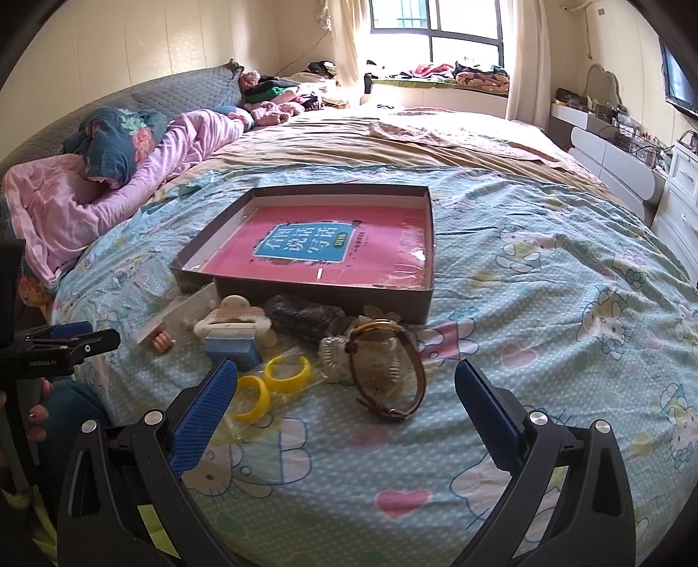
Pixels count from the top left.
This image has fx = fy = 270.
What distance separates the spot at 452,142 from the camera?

approx. 26.4 in

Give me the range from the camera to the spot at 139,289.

approx. 12.0 in

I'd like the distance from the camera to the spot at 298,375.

approx. 7.3 in

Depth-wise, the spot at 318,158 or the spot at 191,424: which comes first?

the spot at 191,424

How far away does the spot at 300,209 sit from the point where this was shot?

approx. 16.8 in

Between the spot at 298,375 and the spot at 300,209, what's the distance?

approx. 12.2 in

